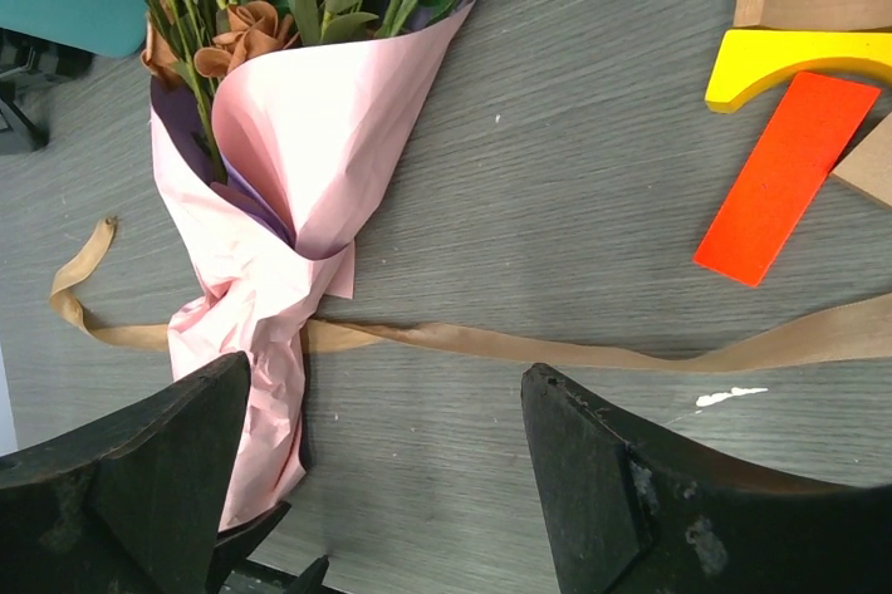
(1) On a centred gripper, which side is a bumper pad against the tan ribbon at pixel 866,329 least needed, left or right?
Solution: Left
(2) Relative to the tan block at pixel 881,168, is a rightward gripper move in the camera view a move away from or toward it?
Solution: Toward
